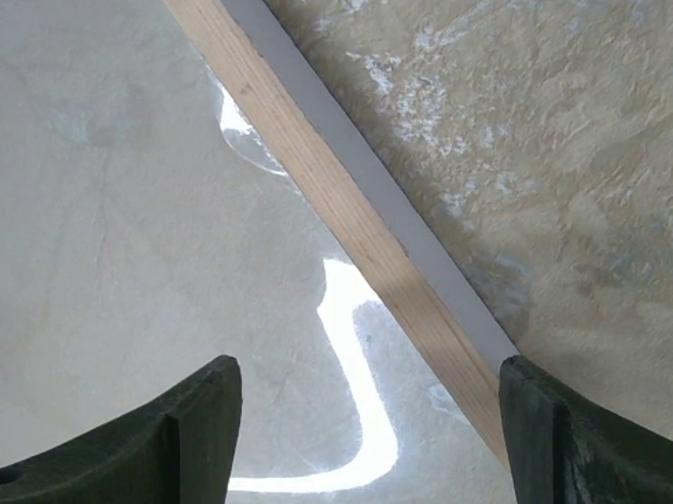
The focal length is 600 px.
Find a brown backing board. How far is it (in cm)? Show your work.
Location: (286, 102)
Edges: (321, 217), (385, 170)
Span in pixels = sqrt((385 - 321)**2 + (217 - 170)**2) = 79 px
Physical span ~ 2.2 cm
Depth = focal length * physical span / span in pixels = 600 * 2.2 / 79 = 16.7 cm
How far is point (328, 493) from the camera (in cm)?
22.0
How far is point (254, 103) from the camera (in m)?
0.157
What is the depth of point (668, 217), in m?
0.142
